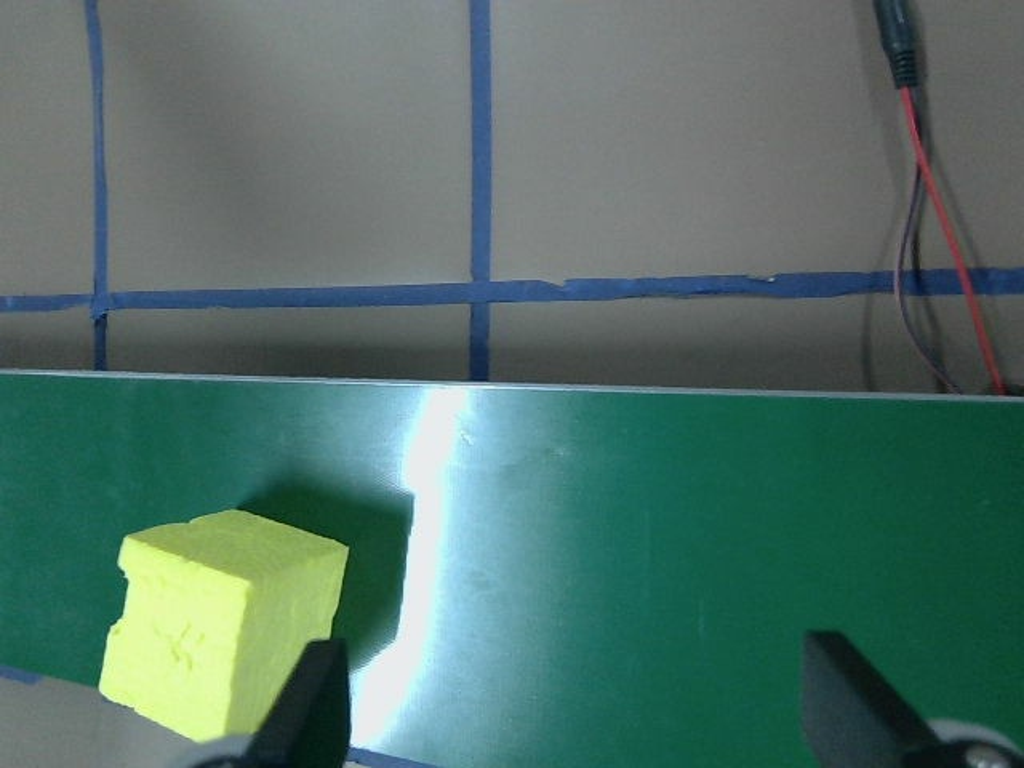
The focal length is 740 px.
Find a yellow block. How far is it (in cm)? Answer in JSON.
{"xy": [220, 620], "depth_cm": 24.5}
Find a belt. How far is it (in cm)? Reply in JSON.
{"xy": [674, 528], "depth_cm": 25.4}
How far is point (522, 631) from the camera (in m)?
0.275
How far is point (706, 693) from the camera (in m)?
0.252
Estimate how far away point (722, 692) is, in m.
0.250
